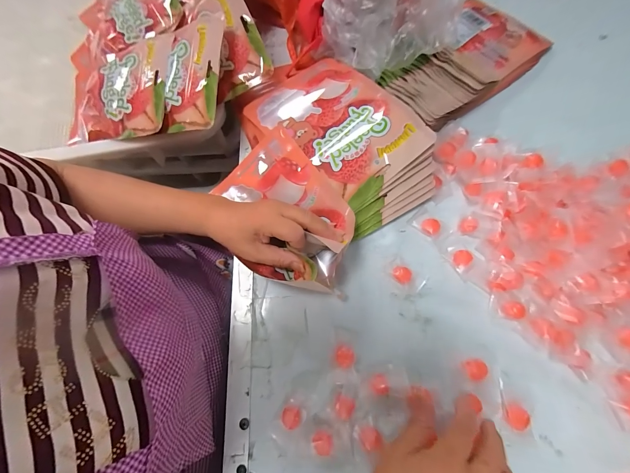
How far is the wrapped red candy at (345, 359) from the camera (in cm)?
30.8
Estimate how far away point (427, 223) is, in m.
0.358
